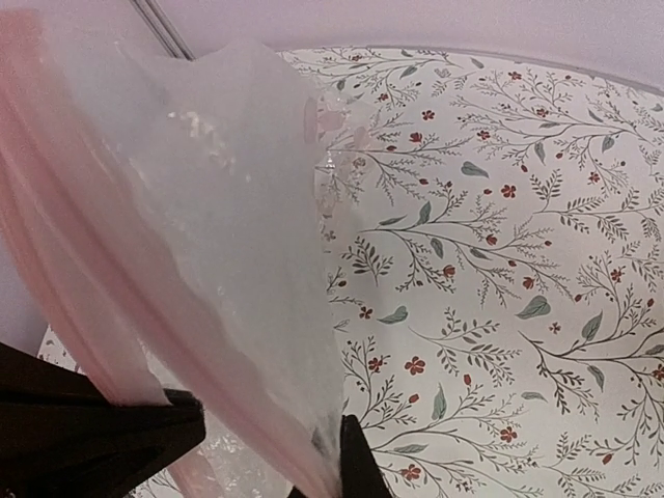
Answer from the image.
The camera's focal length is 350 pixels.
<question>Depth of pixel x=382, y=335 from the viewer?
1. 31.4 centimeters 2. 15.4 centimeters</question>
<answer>1. 31.4 centimeters</answer>
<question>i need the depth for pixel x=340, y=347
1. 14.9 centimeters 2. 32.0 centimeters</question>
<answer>2. 32.0 centimeters</answer>
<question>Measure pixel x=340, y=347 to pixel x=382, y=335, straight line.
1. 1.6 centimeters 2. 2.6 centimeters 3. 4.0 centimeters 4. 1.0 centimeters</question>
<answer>3. 4.0 centimeters</answer>
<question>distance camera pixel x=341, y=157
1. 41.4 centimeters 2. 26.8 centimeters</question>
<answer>1. 41.4 centimeters</answer>
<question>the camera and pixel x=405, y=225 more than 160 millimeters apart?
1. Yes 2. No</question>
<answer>1. Yes</answer>
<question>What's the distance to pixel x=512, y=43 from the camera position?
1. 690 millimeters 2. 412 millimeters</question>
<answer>2. 412 millimeters</answer>
